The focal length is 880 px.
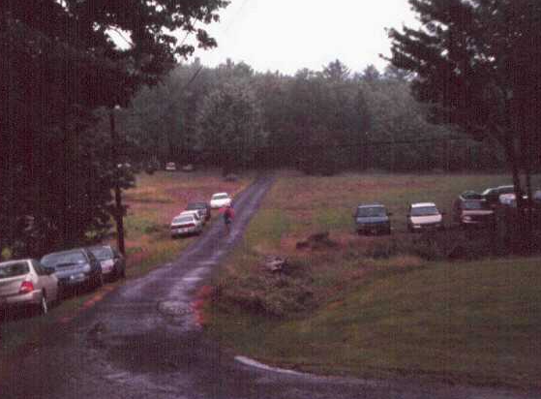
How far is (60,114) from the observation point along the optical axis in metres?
18.2

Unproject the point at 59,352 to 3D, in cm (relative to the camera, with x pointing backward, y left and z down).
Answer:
(-1506, 361, 263)

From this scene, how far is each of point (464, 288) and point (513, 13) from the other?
561cm

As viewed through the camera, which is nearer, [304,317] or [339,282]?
[304,317]

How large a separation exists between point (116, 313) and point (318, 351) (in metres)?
8.25

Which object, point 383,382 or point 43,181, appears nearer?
point 383,382

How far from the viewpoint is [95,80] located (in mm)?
18245

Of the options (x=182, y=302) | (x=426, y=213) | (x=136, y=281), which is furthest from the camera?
(x=426, y=213)

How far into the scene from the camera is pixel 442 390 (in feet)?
32.9

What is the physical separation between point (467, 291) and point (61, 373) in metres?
8.55

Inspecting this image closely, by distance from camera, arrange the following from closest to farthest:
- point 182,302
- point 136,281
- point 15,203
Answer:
point 182,302 → point 136,281 → point 15,203

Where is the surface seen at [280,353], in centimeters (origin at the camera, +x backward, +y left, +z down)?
(-1431, -16, 252)

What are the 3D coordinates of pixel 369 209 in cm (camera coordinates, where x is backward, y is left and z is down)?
(-4744, -534, 55)

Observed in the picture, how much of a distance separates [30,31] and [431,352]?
9.27 m

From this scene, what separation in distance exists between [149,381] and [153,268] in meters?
26.9

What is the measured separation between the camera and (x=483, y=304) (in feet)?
52.1

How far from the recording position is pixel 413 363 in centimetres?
1207

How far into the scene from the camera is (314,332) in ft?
53.5

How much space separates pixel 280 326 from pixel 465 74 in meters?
22.0

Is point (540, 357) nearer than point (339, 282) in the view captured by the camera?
Yes

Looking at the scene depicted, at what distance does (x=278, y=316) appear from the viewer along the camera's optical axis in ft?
65.8

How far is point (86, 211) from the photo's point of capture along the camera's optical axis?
139 ft

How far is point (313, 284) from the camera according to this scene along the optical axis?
23.7 meters
